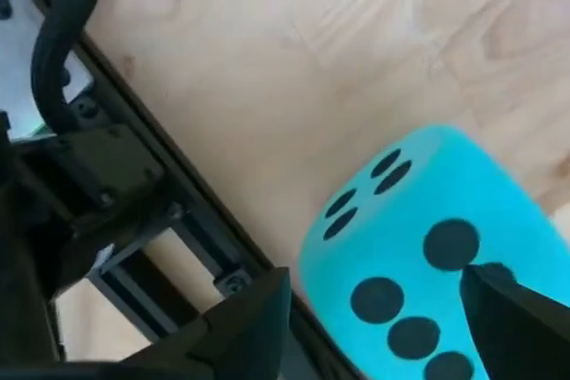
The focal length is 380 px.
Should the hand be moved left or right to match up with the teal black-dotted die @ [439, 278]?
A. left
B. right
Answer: B.
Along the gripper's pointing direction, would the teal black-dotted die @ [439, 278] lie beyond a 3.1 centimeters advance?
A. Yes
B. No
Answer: B.
